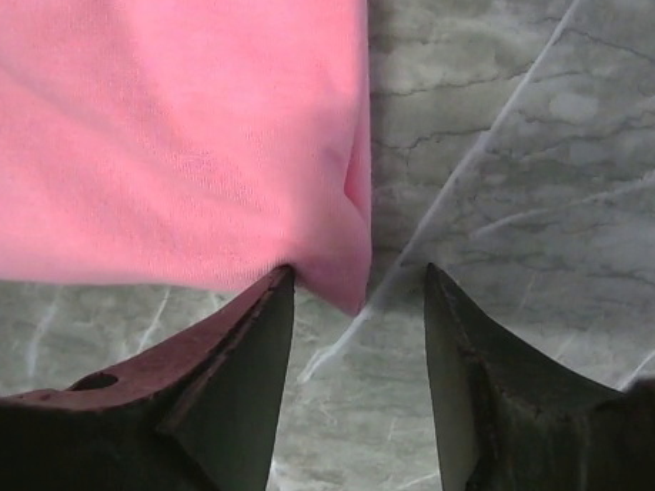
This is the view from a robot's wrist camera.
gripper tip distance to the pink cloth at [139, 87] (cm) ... 7.1
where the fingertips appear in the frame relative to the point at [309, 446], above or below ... above
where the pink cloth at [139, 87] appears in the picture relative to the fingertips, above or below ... above
